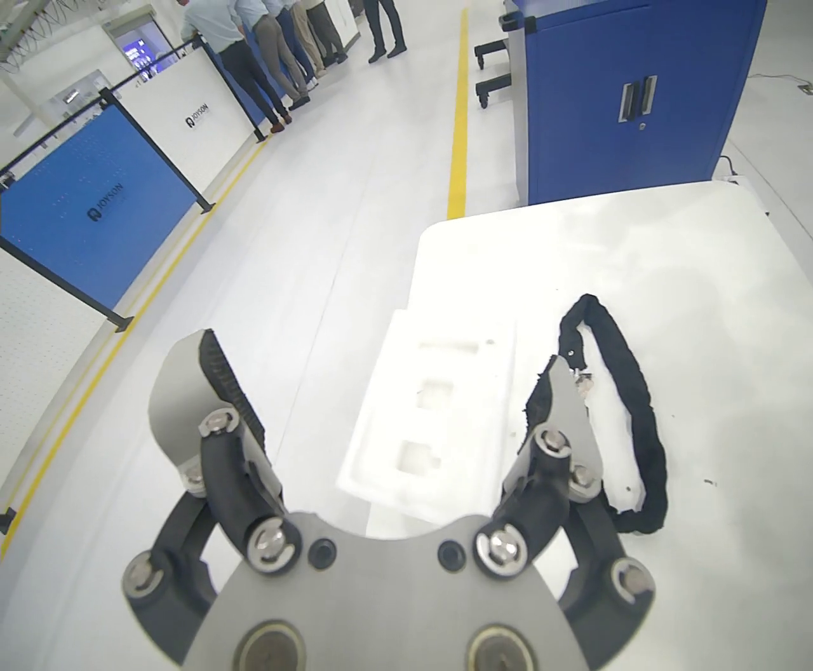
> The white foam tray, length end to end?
It's 296 mm long.
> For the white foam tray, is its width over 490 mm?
no
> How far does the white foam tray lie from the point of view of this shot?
Depth: 405 mm.
